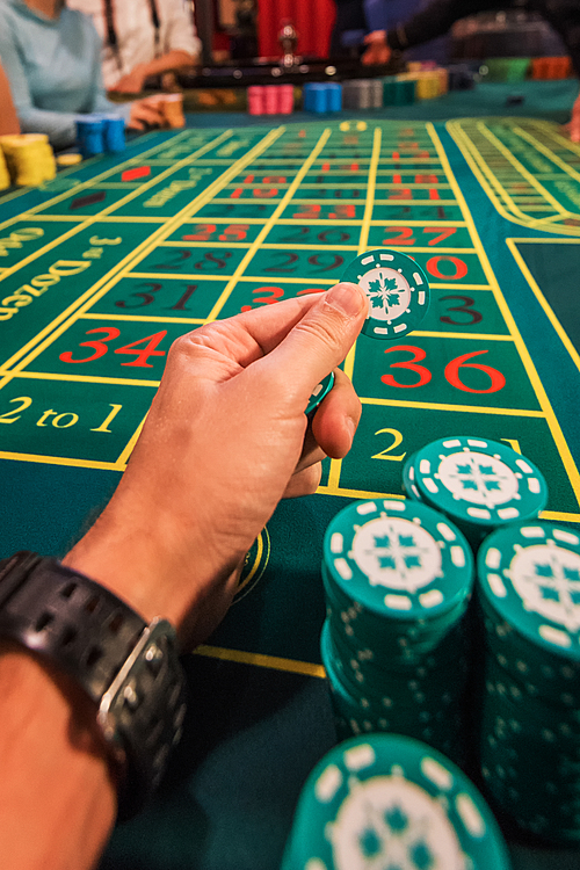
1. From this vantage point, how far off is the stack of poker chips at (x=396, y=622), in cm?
Approximately 15.5 cm.
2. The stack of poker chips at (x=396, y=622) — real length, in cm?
Approximately 5.9 cm.
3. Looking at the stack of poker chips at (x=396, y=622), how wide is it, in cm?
Approximately 3.5 cm.
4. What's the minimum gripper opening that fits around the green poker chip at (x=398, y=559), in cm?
Approximately 3.9 cm.
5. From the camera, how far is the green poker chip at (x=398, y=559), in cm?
Approximately 17.0 cm.
